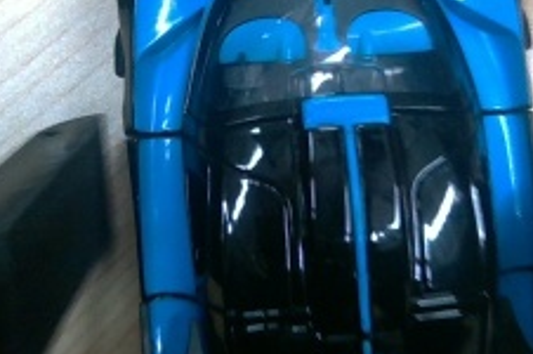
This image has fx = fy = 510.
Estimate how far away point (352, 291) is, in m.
0.062
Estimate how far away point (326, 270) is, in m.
0.063
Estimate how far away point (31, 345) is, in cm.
6.7
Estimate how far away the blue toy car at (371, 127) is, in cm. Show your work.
Real size ≈ 5.9 cm
Opposite edges: (131, 149), (530, 114)
Size in the image = √((530 − 131)² + (149 − 114)²) = 401 px
Depth = focal length × real size / size in the image = 510 × 5.9 / 401 = 7.5 cm
